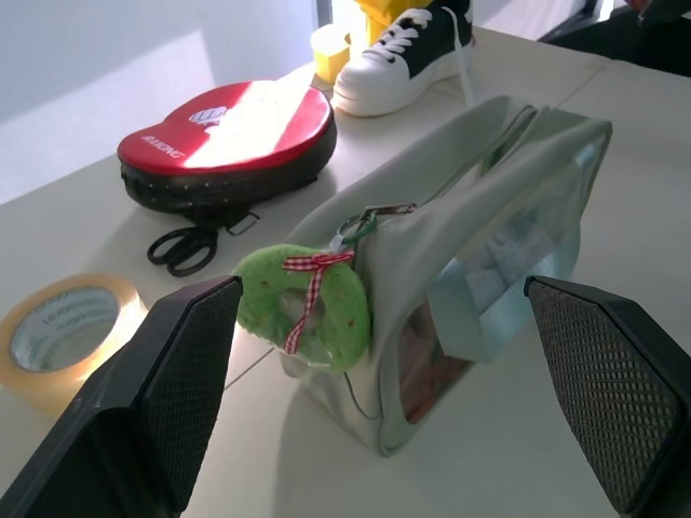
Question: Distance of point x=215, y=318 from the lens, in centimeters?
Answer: Depth: 8.3 cm.

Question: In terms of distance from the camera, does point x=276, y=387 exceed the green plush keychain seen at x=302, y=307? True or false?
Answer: true

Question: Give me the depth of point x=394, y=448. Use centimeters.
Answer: Roughly 27.8 cm from the viewpoint.

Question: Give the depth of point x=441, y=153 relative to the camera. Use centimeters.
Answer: About 28.4 cm.

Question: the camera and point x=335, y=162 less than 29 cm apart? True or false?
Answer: false

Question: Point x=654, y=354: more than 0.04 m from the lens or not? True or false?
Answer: true

